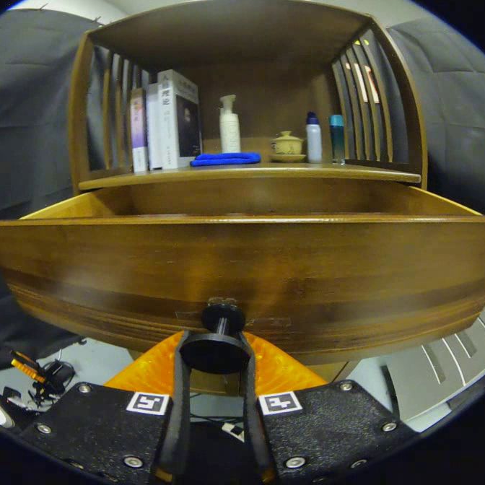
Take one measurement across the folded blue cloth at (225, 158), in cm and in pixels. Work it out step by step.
Actual span ≈ 14.3 cm
Edges: (192, 160), (260, 157)
Apparent span = sqrt((260 - 192)^2 + (160 - 157)^2) = 68 px
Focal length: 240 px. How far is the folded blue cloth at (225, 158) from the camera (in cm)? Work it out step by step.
Depth = focal length * actual span / apparent span = 240 * 14.3 / 68 = 50.5 cm
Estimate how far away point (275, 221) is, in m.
0.107
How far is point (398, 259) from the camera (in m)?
0.104
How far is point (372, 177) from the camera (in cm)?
25.7
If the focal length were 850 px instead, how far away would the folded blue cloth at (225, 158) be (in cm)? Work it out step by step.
Depth = focal length * actual span / apparent span = 850 * 14.3 / 68 = 178.8 cm
